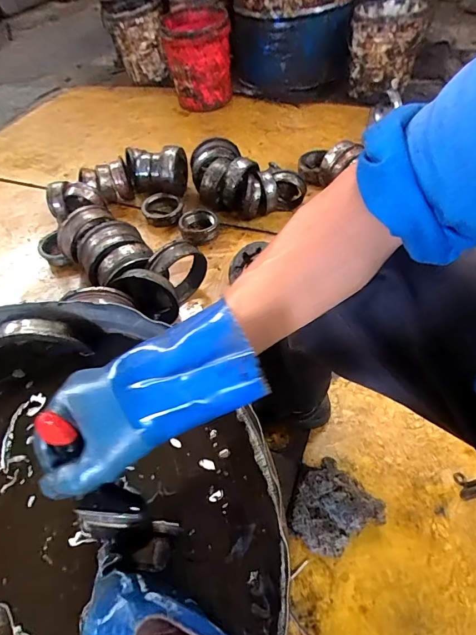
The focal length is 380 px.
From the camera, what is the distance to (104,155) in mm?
1939

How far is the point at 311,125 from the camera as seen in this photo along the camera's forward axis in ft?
6.190

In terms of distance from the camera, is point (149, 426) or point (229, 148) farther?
point (229, 148)

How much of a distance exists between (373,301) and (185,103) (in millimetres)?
2280

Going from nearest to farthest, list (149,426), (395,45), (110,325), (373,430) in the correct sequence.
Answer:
(149,426)
(110,325)
(373,430)
(395,45)

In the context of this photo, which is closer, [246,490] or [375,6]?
[246,490]

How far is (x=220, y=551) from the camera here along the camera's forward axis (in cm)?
38.3

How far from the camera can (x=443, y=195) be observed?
11.44 inches

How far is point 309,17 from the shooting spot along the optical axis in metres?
1.952

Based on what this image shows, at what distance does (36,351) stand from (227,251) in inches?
31.63

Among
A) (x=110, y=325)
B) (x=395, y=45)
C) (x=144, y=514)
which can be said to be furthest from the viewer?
(x=395, y=45)

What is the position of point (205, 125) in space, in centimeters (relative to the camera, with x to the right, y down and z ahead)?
(-18.6, -108.8, 218.5)

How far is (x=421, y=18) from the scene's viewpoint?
1.682 metres

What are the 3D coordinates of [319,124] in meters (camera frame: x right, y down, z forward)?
(0.399, -0.951, 1.891)

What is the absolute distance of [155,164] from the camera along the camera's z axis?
148.1cm

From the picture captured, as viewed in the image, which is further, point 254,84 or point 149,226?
point 254,84

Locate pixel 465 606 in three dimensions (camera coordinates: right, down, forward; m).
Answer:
(0.372, 0.473, 0.622)

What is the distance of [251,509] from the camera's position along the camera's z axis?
1.338ft

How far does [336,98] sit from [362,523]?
2098mm

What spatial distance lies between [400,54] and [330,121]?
39.1cm

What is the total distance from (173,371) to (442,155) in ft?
0.825

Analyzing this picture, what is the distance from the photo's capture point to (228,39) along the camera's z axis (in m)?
2.041

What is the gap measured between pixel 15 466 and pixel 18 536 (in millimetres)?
76
